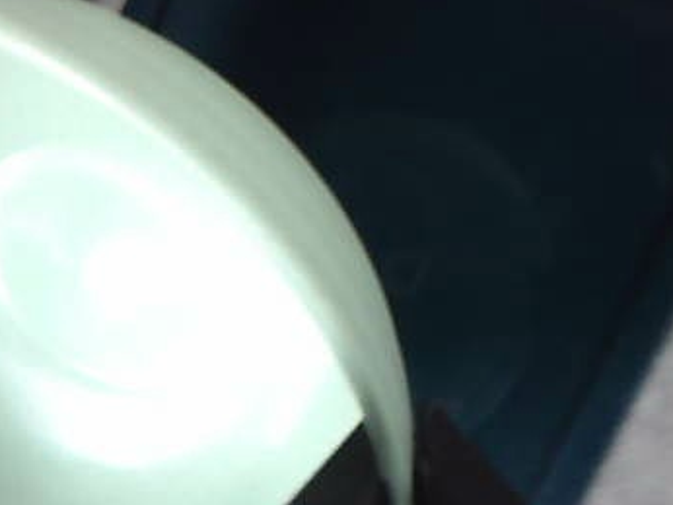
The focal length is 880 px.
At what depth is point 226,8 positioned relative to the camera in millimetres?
223

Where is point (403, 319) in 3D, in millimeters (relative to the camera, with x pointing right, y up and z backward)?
(17, -17, -216)

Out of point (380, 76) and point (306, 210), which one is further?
point (380, 76)

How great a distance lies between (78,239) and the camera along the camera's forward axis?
15.2 centimetres

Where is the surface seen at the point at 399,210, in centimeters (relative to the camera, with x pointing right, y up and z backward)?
(1.5, 1.0, -21.4)

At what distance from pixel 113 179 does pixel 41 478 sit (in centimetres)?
5.6

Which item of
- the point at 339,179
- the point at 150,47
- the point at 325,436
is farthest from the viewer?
the point at 339,179

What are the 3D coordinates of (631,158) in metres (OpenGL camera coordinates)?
(0.068, 0.022, -0.197)

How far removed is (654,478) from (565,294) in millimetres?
48

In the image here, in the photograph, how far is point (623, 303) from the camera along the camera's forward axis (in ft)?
0.659

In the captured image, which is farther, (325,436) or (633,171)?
(633,171)

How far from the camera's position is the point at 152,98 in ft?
0.300

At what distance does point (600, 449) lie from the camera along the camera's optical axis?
0.206 metres

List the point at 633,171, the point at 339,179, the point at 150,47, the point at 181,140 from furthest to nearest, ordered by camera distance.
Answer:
the point at 339,179 > the point at 633,171 > the point at 150,47 > the point at 181,140

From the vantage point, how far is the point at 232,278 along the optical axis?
0.148 metres

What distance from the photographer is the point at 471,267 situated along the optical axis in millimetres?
210

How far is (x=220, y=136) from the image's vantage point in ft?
0.318

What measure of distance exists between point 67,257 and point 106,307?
0.011 m

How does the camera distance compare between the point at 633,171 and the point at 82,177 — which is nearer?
the point at 82,177

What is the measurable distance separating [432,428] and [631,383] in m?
0.103

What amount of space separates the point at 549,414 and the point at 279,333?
8.8cm

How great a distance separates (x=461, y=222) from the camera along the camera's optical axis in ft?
0.689
